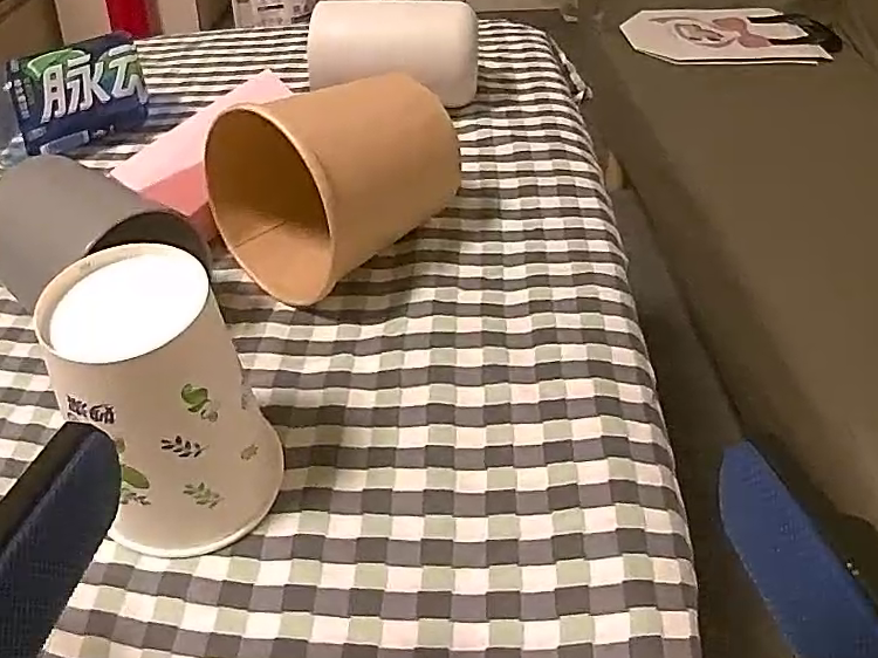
Seen by the camera, which item is not farther left, the brown paper cup at pixel <336, 163> or the white cup at pixel <134, 337>? -> the brown paper cup
Which way in the image would the brown paper cup at pixel <336, 163> need to slide to cover the white cup at pixel <134, 337>, left or right? -> left
